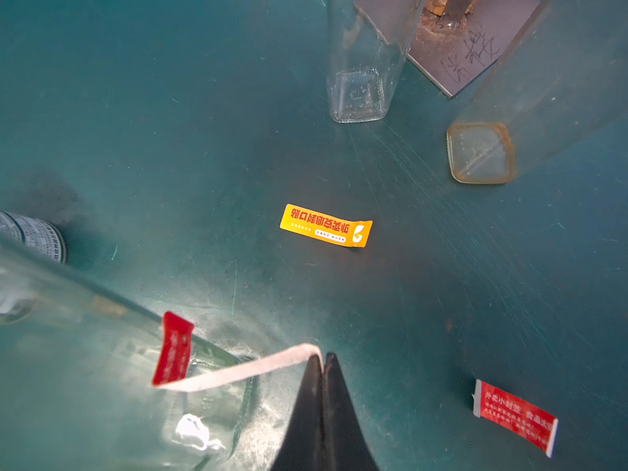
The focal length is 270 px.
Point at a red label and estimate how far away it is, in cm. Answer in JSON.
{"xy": [515, 417], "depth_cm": 18.3}
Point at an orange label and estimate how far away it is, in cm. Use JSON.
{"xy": [325, 226], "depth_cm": 22.7}
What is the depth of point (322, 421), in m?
0.066
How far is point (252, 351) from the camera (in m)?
0.206
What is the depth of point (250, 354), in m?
0.206
